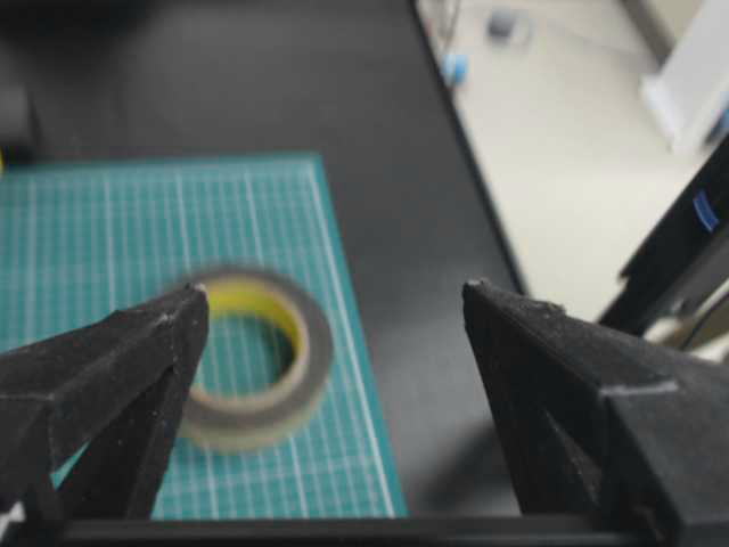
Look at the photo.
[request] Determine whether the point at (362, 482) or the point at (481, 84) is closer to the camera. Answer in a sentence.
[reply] Checking the point at (362, 482) against the point at (481, 84), the one with less depth is the point at (362, 482).
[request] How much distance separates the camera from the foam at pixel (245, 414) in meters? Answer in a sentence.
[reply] The estimated depth of the foam at pixel (245, 414) from the camera is 0.415 meters.
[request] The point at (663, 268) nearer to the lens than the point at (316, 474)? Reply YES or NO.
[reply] YES
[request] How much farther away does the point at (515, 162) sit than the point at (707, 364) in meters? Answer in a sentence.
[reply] Along the optical axis, the point at (515, 162) is offset behind the point at (707, 364) by 1.617 meters.
